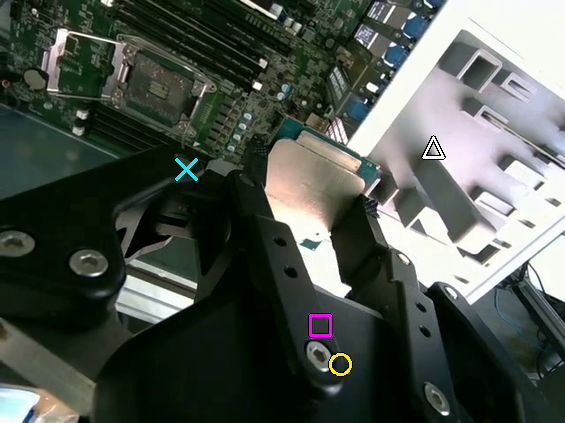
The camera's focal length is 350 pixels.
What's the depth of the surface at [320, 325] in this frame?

6.8 centimetres

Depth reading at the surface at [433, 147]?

40.0 centimetres

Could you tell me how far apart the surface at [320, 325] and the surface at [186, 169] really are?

6.0 centimetres

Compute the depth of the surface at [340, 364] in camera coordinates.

6.3 centimetres

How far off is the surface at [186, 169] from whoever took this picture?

10.3 centimetres

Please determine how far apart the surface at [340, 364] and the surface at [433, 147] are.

38.8 centimetres

